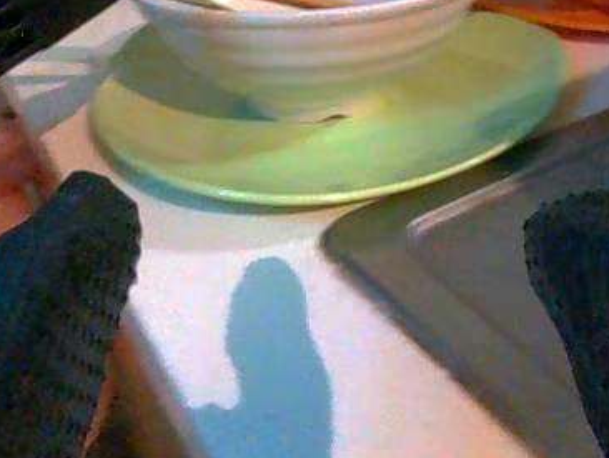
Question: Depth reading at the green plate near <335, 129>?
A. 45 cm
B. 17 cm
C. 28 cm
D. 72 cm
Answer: C. 28 cm

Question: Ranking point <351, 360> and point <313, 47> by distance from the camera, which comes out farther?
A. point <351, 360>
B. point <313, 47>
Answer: B. point <313, 47>

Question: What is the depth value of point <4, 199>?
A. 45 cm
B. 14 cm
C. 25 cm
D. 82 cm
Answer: A. 45 cm

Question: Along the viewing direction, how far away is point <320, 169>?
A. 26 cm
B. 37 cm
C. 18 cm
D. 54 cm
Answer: A. 26 cm

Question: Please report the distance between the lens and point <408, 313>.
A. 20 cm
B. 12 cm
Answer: A. 20 cm

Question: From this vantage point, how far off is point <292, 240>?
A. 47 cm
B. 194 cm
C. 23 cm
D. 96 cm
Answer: C. 23 cm

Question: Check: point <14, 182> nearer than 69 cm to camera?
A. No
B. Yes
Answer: B. Yes

